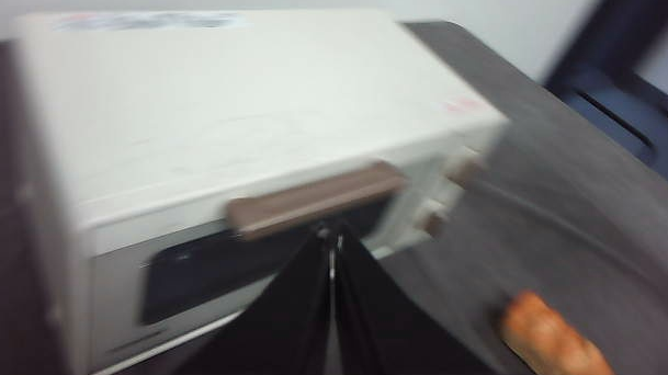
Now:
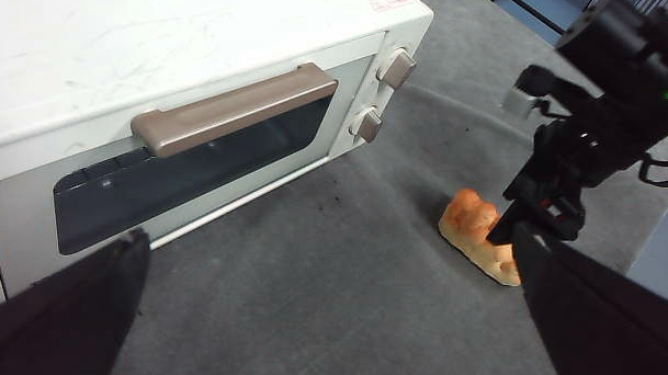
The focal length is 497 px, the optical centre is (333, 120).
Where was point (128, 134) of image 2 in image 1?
[219, 217]
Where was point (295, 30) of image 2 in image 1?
[372, 129]
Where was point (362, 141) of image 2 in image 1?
[427, 237]
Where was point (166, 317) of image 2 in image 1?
out of view
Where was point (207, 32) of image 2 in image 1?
[295, 128]
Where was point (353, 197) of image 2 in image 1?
[415, 293]
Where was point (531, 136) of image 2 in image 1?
[604, 244]
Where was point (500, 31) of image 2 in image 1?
[571, 132]
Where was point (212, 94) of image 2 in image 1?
[294, 185]
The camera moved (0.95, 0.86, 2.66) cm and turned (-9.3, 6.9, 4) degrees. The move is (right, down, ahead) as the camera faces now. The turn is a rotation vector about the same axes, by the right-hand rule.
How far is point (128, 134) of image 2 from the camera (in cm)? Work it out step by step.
Same point in image 1: (219, 217)
Lens distortion: small
Corrected for the turn = (219, 217) rotated by (9.3, -6.9, -4) degrees = (161, 147)
Parallax in x = 161 - 128 = 33 px
Pixels from centre = 161 - 333 = -172 px
Depth = (focal length * move right - pixels from centre * move ahead) / parallax = (497 * 0.95 - (-172) * 2.66) / 33 = (472.15 - (-457.52)) / 33 = 929.67 / 33 = 28.2 cm
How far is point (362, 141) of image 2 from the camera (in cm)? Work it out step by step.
Same point in image 1: (427, 237)
Lens distortion: small
Corrected for the turn = (427, 237) rotated by (9.3, -6.9, -4) degrees = (369, 149)
Parallax in y = 149 - 141 = 8 px, too small to triangulate
Depth by eye: about 55.9 cm
